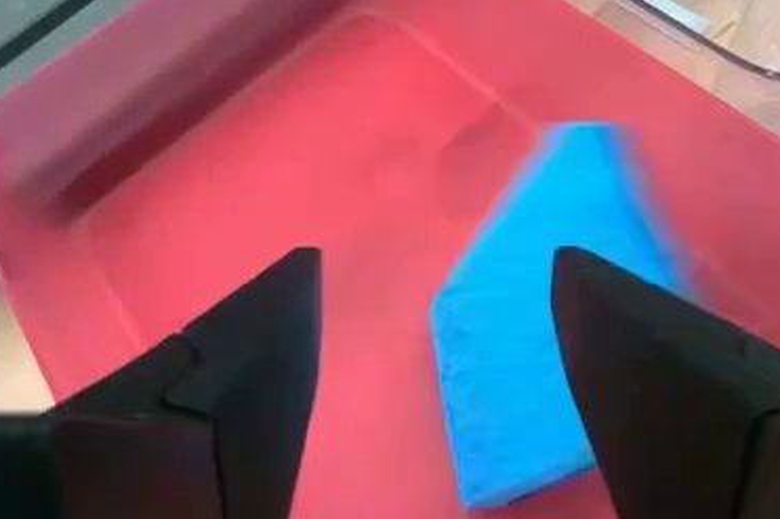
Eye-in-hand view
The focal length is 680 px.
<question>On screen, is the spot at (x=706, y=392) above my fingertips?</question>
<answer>no</answer>
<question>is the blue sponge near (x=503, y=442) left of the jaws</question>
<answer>no</answer>
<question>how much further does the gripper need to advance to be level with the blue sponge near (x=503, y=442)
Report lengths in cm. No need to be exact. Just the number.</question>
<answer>6</answer>
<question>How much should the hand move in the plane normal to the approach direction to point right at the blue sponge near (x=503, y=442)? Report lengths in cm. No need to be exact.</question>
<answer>2 to the right, 8 down</answer>
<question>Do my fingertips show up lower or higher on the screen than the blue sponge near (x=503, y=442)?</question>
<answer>higher</answer>
